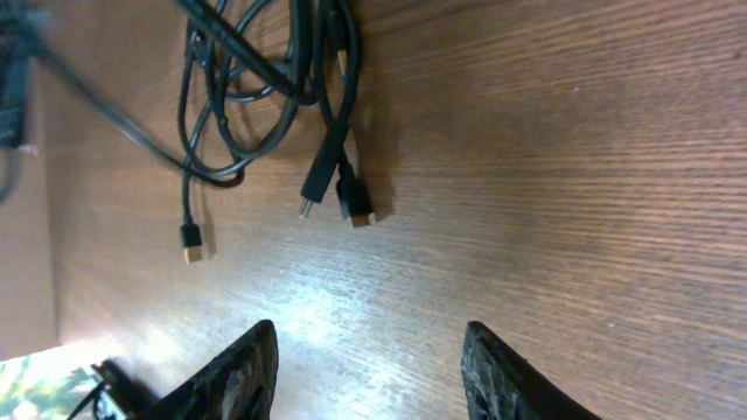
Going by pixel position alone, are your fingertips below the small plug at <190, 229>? yes
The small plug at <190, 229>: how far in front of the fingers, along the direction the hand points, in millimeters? approx. 214mm
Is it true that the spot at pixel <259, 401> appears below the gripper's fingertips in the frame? yes
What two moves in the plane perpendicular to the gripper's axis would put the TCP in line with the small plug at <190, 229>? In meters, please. left 0.16m and down 0.08m
